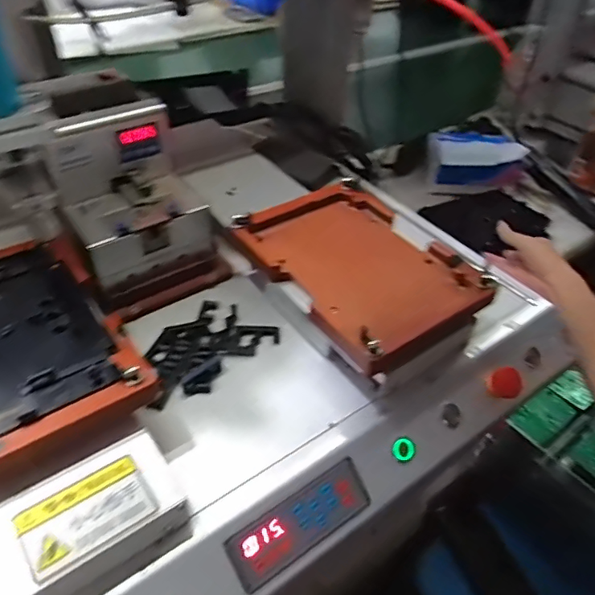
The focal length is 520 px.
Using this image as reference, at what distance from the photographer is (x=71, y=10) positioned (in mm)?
1054

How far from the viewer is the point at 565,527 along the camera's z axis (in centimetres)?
78.6

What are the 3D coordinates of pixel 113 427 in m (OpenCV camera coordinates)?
(-0.138, 0.098, 0.394)

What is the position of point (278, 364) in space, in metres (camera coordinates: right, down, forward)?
(-0.017, 0.062, 0.480)

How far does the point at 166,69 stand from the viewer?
1688mm

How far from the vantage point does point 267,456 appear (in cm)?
40.9

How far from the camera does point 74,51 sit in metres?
1.15

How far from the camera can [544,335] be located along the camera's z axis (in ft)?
1.69

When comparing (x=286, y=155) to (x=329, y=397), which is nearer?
(x=329, y=397)

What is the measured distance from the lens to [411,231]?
0.64 m

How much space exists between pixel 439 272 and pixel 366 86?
0.46m

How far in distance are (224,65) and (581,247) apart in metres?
1.23

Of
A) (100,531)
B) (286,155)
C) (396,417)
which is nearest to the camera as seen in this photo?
(100,531)

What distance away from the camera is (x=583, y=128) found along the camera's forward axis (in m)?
0.93

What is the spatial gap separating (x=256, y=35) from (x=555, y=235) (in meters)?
1.11

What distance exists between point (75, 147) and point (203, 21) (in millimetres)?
1240

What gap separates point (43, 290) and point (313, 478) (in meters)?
0.28

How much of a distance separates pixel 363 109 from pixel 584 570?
2.576ft

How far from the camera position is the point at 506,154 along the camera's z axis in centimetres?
87.9

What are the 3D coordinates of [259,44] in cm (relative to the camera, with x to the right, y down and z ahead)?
(-11.3, -74.5, 154.0)

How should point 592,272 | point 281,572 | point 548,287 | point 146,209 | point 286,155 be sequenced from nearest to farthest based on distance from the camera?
point 281,572, point 146,209, point 548,287, point 286,155, point 592,272

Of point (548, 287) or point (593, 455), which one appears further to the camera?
point (593, 455)
